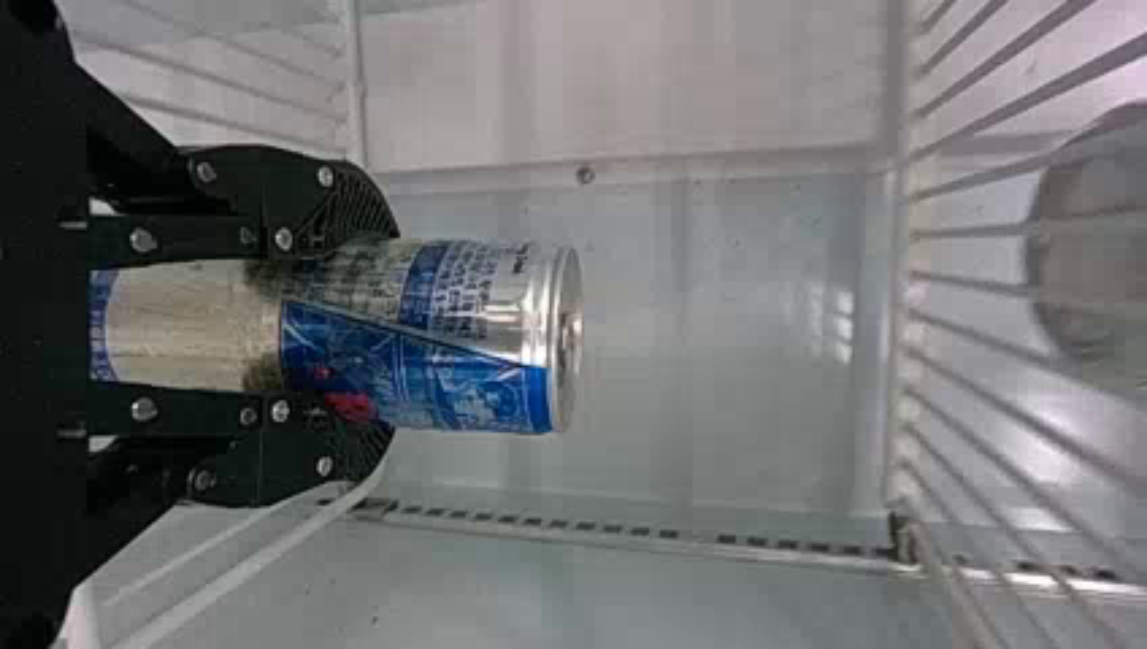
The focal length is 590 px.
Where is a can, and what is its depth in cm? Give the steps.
Pixel: (423, 331)
Edge pixels: (333, 403), (337, 251)
Size in the image = √((337 − 333)² + (403 − 251)²) = 152 px
Real size ≈ 4.0 cm
Depth = focal length × real size / size in the image = 590 × 4.0 / 152 = 15.5 cm
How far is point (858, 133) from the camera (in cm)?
26.8
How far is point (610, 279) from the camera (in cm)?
32.2
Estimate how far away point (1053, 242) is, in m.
0.148
